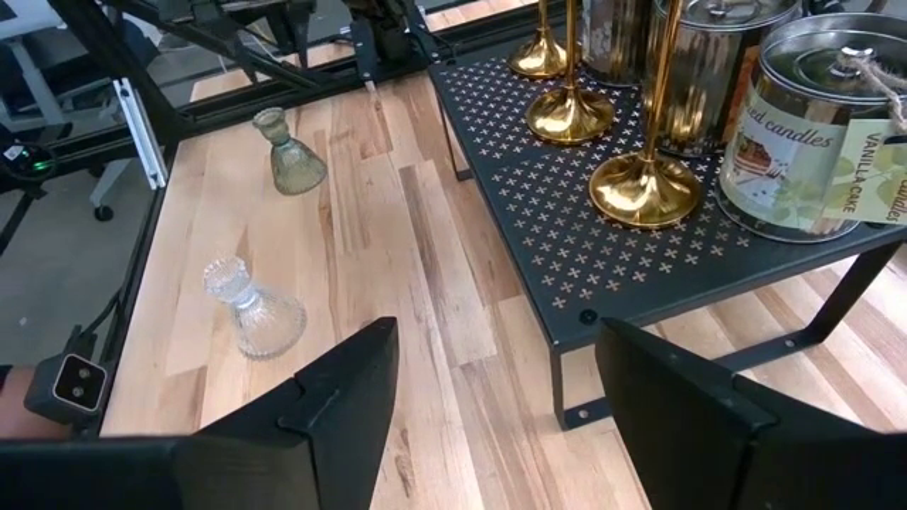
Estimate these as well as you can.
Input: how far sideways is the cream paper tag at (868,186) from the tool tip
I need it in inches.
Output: right: 6.7
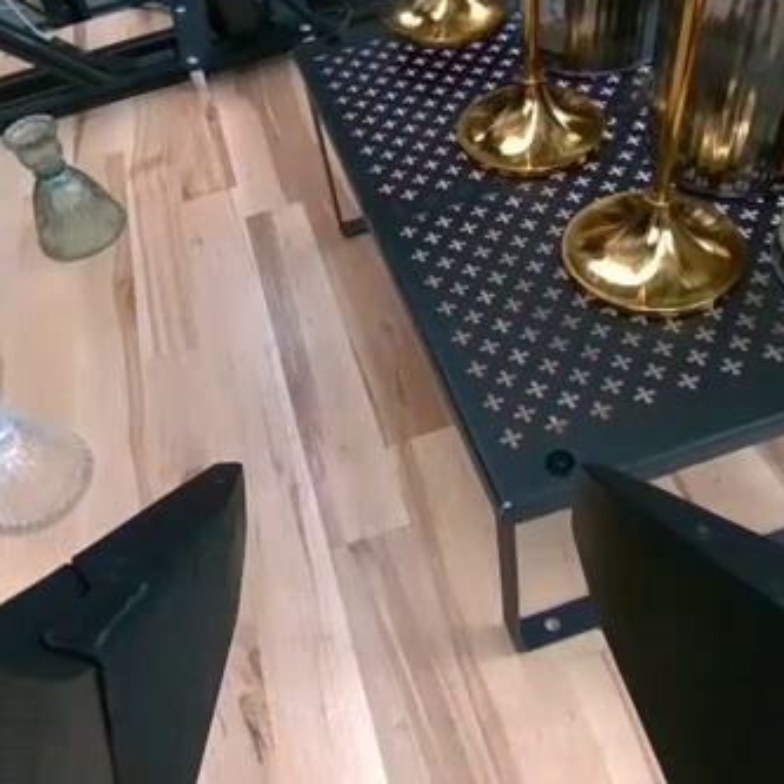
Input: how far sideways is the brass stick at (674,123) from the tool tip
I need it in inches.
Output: right: 3.8
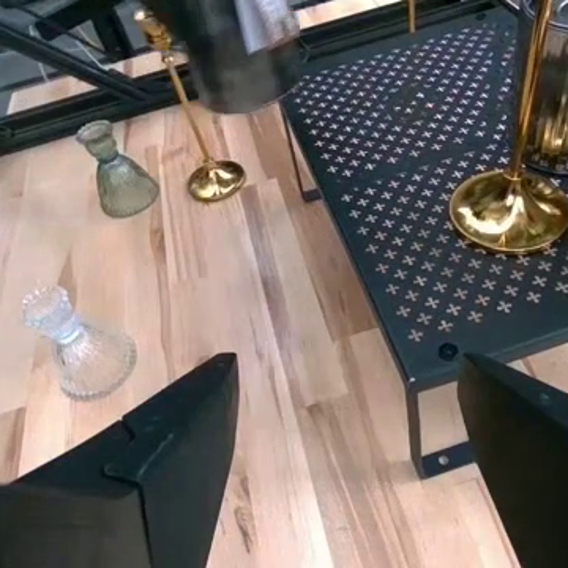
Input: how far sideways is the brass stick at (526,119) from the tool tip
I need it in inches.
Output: right: 3.8
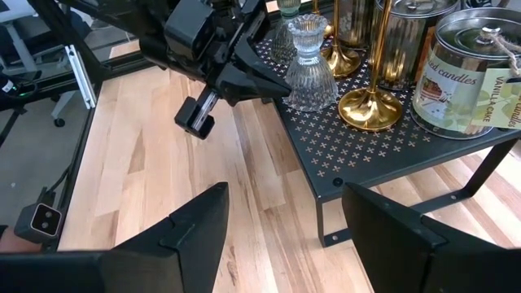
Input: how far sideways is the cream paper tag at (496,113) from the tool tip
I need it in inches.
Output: right: 6.8
